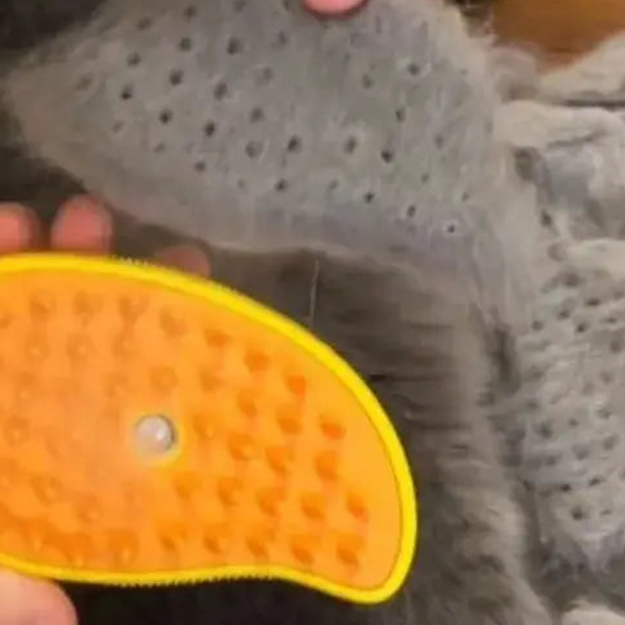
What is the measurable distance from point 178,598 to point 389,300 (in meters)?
0.10

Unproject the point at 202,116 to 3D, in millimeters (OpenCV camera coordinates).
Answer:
(-29, -52, 448)

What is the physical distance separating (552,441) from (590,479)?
0.02 metres

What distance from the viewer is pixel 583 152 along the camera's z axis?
0.57m

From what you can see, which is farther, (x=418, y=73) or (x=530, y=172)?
(x=530, y=172)

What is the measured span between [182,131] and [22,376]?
9cm

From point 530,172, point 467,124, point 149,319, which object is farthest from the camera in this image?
point 530,172

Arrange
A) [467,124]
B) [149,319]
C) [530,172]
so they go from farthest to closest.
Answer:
[530,172] > [467,124] > [149,319]

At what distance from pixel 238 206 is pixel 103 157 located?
0.04 m

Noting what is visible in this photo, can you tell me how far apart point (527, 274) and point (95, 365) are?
0.50ft

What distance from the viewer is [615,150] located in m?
0.57

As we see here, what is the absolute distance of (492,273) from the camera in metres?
0.47

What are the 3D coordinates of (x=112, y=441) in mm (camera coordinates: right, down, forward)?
(-48, 31, 404)

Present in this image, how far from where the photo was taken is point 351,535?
1.33 feet

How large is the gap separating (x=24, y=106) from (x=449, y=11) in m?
0.13

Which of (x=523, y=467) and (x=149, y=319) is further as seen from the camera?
(x=523, y=467)

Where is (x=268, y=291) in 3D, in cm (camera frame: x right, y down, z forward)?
(-1, -1, 45)

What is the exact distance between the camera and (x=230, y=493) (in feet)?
1.32

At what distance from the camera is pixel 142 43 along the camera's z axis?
1.49 feet

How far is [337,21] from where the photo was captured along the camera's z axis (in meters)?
0.45

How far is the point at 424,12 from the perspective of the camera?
46 centimetres

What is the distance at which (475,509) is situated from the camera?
456 mm

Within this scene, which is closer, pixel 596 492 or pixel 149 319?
pixel 149 319
